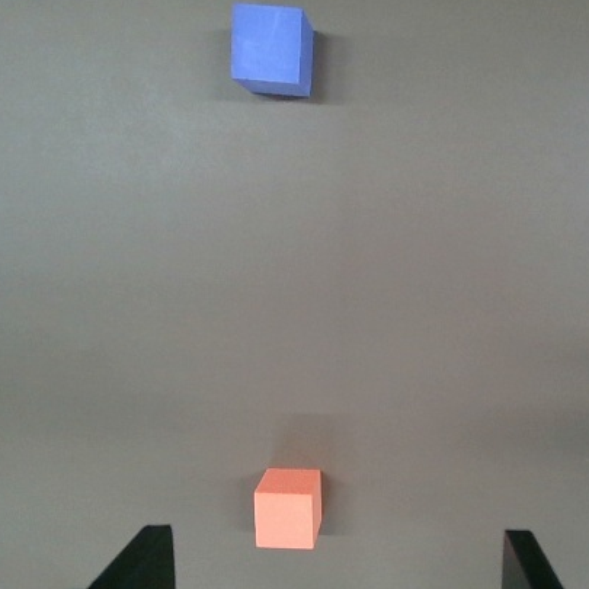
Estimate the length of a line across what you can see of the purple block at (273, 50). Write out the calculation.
Actual size ≈ 7.3 cm
Edges: (230, 47), (313, 53)
Size in pixels = √((313 - 230)² + (53 - 47)²) = 83 px
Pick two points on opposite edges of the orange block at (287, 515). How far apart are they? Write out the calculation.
Actual size ≈ 8.3 cm
Edges: (287, 469), (287, 549)
Size in pixels = 549 - 469 = 80 px
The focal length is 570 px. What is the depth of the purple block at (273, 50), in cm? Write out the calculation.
Depth = focal length × actual size / size in pixels = 570 × 7.3 / 83 = 50.1 cm
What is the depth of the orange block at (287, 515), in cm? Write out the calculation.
Depth = focal length × actual size / size in pixels = 570 × 8.3 / 80 = 59.1 cm
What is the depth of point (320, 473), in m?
0.628
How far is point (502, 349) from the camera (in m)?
0.589
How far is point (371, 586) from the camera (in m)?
0.659
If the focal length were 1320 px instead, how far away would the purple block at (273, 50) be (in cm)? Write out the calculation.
Depth = focal length × actual size / size in pixels = 1320 × 7.3 / 83 = 116.1 cm
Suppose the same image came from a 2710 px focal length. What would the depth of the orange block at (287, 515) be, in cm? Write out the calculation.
Depth = focal length × actual size / size in pixels = 2710 × 8.3 / 80 = 281.2 cm
